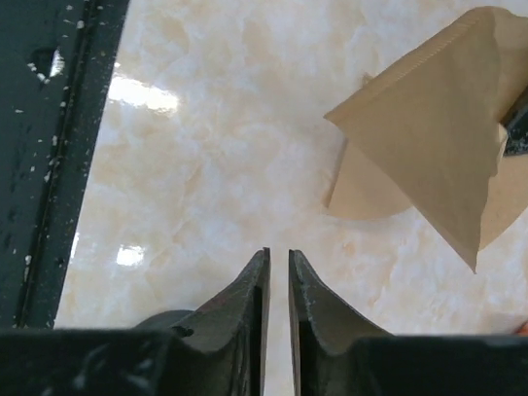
Where does the brown paper filter located at (456,80) sit, left or right, with respect to the gripper?
right
Ignoring left-right and up-down, how far ahead of the fingers along the gripper's pointing direction is the brown paper filter located at (456,80)?
58 mm
